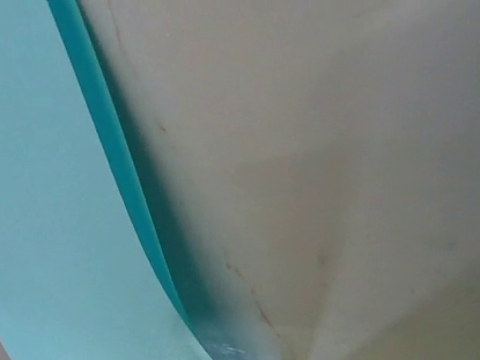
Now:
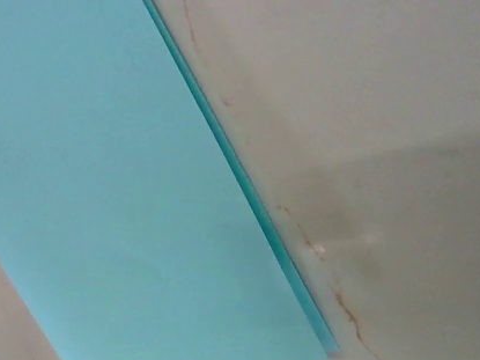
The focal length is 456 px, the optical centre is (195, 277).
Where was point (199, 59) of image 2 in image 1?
[130, 69]
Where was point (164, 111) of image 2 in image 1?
[98, 128]
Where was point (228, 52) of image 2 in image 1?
[162, 65]
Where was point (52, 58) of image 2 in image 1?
out of view
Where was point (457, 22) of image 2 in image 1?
[467, 62]
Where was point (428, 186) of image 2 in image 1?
[411, 283]
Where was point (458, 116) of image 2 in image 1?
[459, 199]
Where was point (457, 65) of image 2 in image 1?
[463, 127]
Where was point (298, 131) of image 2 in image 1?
[248, 180]
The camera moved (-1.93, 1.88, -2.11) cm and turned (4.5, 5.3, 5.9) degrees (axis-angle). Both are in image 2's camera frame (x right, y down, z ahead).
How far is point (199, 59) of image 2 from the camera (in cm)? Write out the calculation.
Same point in image 1: (130, 69)
Lens distortion: small
Without the rotation = (130, 69) rotated by (-4.5, -5.3, -5.9) degrees = (70, 117)
Parallax in x = 70 - 199 = -129 px
Pixels from centre = 70 - 195 = -125 px
Depth = (focal length * move right - pixels from centre * move ahead) / parallax = (456 * (-1.93) - (-125) * (-2.11)) / (-129) = (-880.08 - 263.75) / (-129) = -1143.83 / (-129) = 8.9 cm
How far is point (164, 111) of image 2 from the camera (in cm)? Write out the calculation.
Same point in image 1: (98, 128)
Lens distortion: small
Without the rotation = (98, 128) rotated by (-4.5, -5.3, -5.9) degrees = (42, 176)
Parallax in x = 42 - 164 = -122 px
Pixels from centre = 42 - 195 = -153 px
Depth = (focal length * move right - pixels from centre * move ahead) / parallax = (456 * (-1.93) - (-153) * (-2.11)) / (-122) = (-880.08 - 322.83) / (-122) = -1202.91 / (-122) = 9.9 cm
